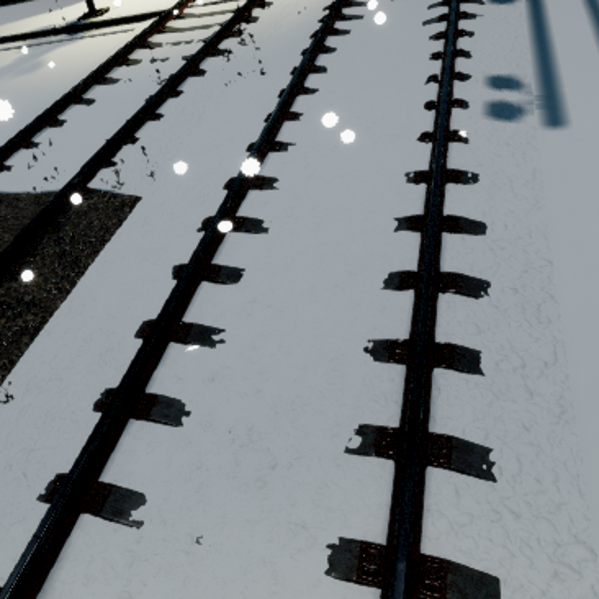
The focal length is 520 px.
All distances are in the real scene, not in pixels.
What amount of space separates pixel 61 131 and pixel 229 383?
675 centimetres

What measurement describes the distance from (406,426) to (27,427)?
9.41 feet

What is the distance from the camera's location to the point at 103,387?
4060mm

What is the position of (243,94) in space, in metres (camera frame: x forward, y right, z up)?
(8.45, -0.96, 3.28)

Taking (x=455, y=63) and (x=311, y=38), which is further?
(x=311, y=38)

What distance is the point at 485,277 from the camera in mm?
4603

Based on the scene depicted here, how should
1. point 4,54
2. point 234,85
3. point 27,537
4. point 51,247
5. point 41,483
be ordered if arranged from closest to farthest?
point 27,537 < point 41,483 < point 51,247 < point 234,85 < point 4,54

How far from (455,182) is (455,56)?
10.8 feet

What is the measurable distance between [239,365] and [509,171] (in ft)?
11.8

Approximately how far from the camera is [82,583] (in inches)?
116

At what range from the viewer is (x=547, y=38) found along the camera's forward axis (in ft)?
27.7

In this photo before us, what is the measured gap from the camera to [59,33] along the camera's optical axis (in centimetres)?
1397

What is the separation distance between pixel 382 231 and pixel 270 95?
13.0 feet

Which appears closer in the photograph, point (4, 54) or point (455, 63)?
point (455, 63)

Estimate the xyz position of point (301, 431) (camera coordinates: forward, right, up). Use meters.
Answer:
(3.59, 0.00, -0.91)

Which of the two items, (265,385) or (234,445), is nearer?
(234,445)

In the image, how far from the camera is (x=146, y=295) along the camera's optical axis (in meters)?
4.89

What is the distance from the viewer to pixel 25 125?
918cm

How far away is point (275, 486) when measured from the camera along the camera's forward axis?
10.9 ft

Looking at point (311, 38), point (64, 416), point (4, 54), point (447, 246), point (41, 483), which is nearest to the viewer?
point (41, 483)

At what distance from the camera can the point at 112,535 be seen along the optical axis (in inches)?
124

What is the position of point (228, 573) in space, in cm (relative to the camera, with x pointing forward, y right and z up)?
(294, -42, -158)

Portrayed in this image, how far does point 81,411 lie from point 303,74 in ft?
20.9
